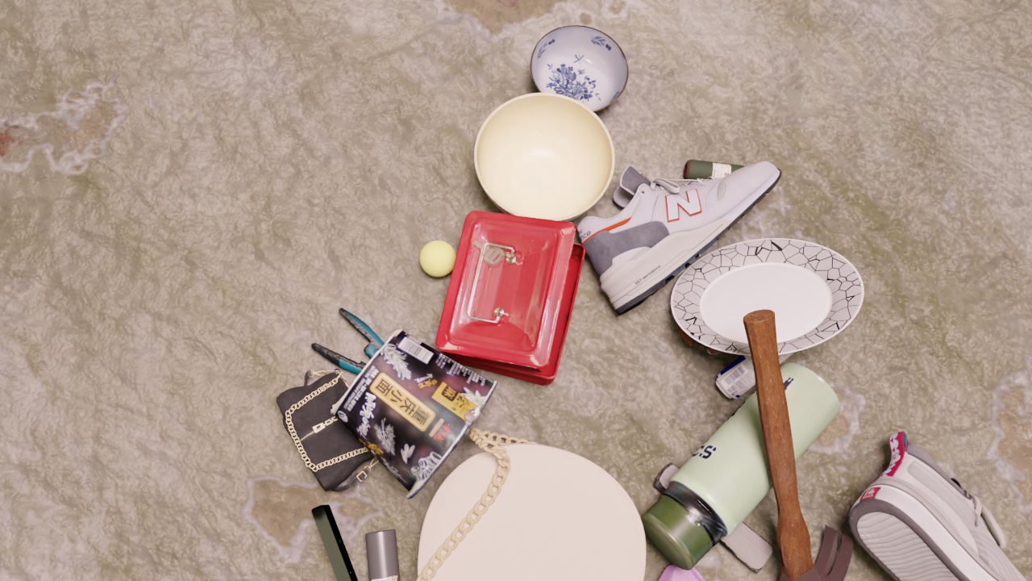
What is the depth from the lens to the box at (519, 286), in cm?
78.1
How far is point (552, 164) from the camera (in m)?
0.78
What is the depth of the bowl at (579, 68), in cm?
86.9
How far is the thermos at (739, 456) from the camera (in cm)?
73.7
